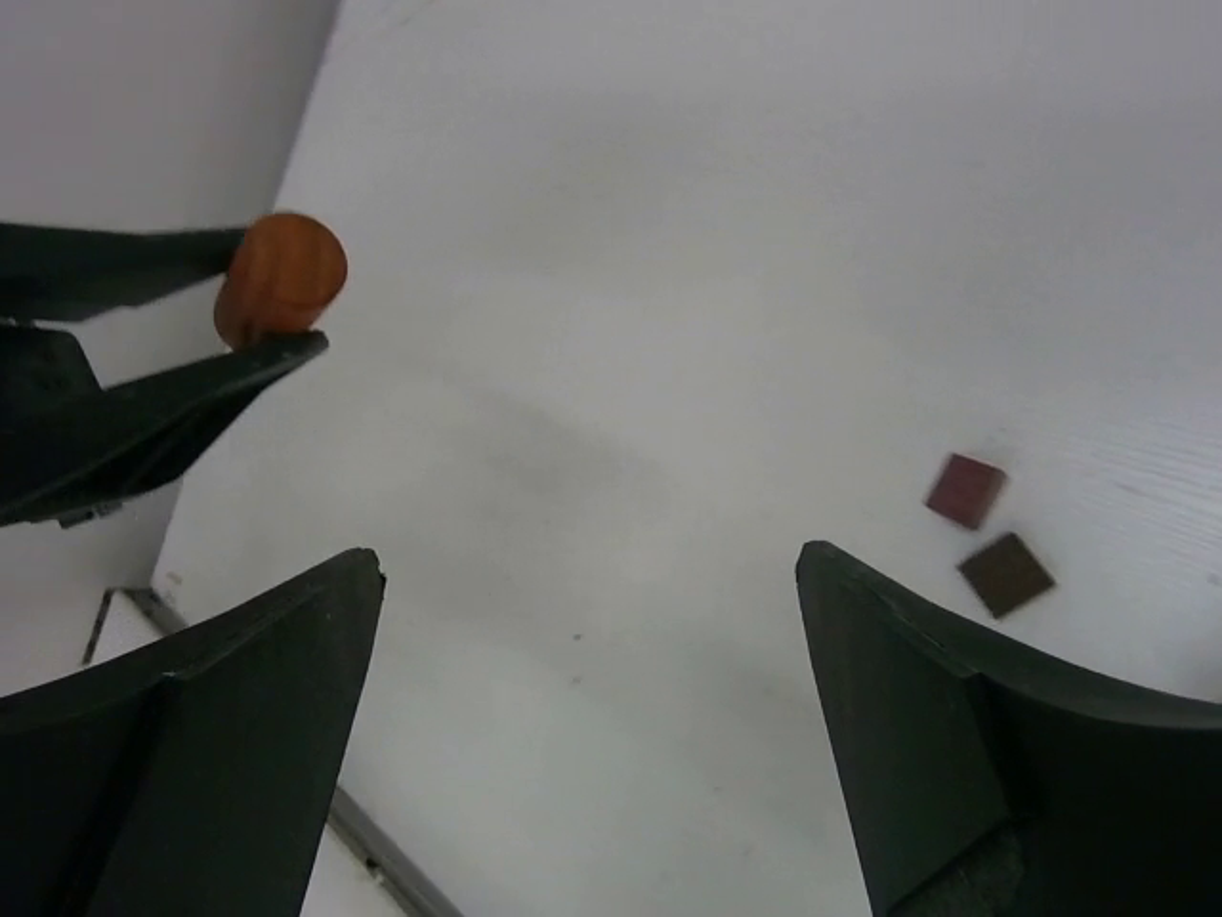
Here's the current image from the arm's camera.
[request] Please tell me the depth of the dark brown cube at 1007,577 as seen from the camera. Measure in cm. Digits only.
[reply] 34
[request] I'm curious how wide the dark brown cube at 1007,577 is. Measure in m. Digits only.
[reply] 0.03
